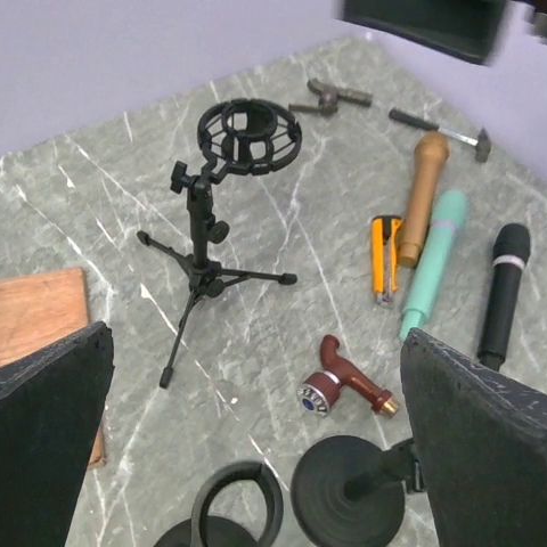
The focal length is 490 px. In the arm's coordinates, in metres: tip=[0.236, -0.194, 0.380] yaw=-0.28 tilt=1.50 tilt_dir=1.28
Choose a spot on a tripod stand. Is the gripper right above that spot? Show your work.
Tripod stand: pixel (212, 278)
Spot straight below the gripper: (215, 523)
Offset right in the picture ≈ -0.024 m
Offset up in the picture ≈ 0.224 m
Picture right, in the arm's axes = (cos(yaw), sin(yaw)) = (cos(-0.28), sin(-0.28)) = (0.961, -0.276)
Picture up, in the arm's axes = (-sin(yaw), cos(yaw)) = (0.276, 0.961)
Move = offset right × picture right + offset up × picture up = -0.024 × (0.961, -0.276) + 0.224 × (0.276, 0.961) = (0.039, 0.222) m
Goal = tip + move = (0.236, -0.194) + (0.039, 0.222) = (0.275, 0.028) m
Distance to move = √(0.039² + 0.222²) = 0.225 m
Lined up (within 0.02 m)? 0.225 ≥ 0.02, so no
